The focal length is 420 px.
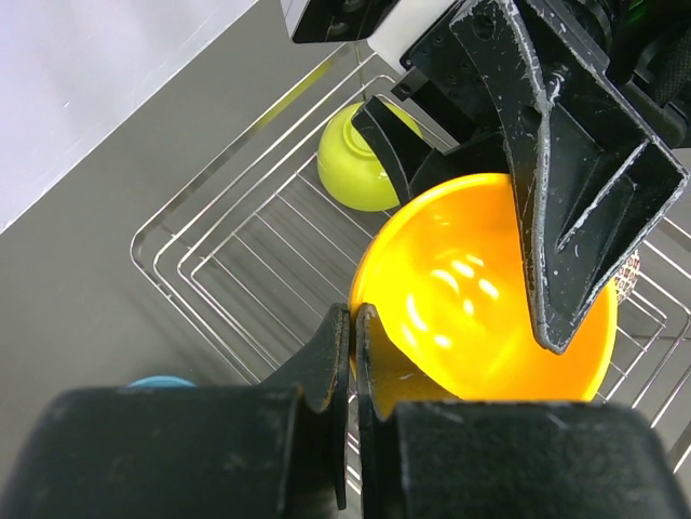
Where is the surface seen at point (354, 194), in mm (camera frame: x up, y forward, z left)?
(62, 400, -3)

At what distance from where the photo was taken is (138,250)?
436 millimetres

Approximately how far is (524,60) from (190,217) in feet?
1.274

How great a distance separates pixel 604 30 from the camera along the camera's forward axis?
178mm

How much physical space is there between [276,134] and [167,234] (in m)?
0.160

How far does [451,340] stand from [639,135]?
0.107m

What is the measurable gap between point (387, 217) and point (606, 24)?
0.281 meters

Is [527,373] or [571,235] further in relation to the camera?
[527,373]

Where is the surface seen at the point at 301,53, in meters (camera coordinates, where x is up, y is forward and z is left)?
(0.247, 0.501, 0.059)

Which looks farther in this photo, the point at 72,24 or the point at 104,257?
the point at 104,257

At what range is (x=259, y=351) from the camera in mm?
410

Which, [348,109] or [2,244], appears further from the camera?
[2,244]

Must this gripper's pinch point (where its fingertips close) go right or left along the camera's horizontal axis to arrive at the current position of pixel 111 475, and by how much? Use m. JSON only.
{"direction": "left", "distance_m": 0.018}

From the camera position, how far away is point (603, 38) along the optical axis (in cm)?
17.9

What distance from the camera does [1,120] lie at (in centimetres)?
37.8

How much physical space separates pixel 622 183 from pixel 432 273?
0.262 feet

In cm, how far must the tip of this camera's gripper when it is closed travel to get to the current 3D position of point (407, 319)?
4.3

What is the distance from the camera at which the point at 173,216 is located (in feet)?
1.467

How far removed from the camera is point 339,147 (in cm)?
39.0

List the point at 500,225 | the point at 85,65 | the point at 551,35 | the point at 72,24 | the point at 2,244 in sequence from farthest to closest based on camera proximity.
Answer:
the point at 2,244 → the point at 85,65 → the point at 72,24 → the point at 500,225 → the point at 551,35

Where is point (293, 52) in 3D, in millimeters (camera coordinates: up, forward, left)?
(248, 502, 69)

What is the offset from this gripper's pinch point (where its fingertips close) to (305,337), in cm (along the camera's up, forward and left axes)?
(-5.7, 26.4, 4.6)

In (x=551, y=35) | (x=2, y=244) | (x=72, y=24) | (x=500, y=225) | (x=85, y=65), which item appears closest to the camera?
(x=551, y=35)

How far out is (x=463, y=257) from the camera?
0.184 metres

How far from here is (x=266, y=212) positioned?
447 millimetres

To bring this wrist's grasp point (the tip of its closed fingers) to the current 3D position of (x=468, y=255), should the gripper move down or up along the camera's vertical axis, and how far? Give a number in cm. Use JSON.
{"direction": "up", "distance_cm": 2.1}

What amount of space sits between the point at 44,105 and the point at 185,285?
21.6 centimetres
